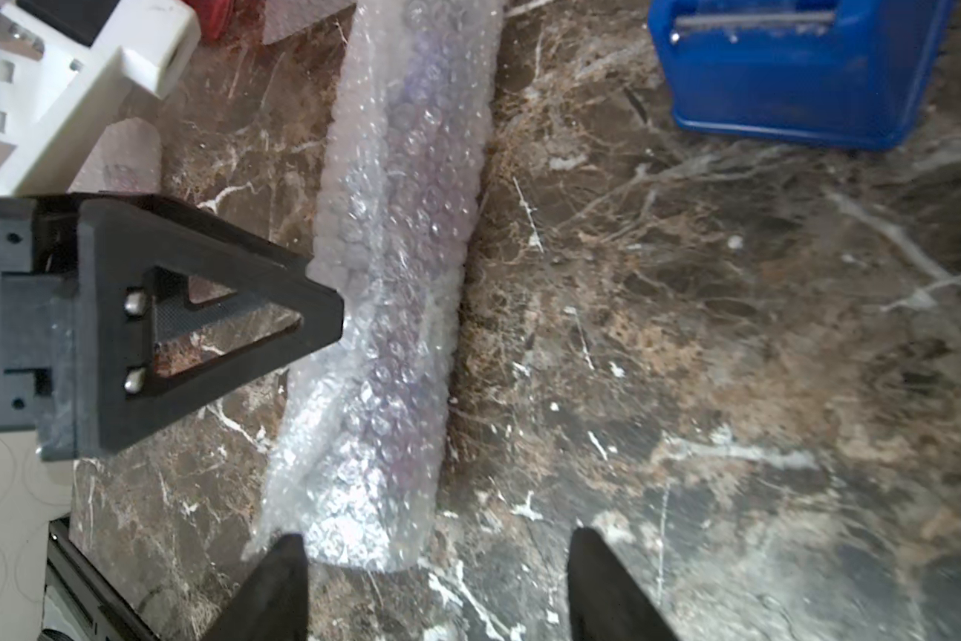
If you were aiming the camera, would you swing it right or left to put the blue tape dispenser @ (797, 20) dead centre?
Answer: right
If a tag for the gripper must sit beside it facing away from the blue tape dispenser @ (797, 20), should it go on the gripper's right or left side?
Answer: left
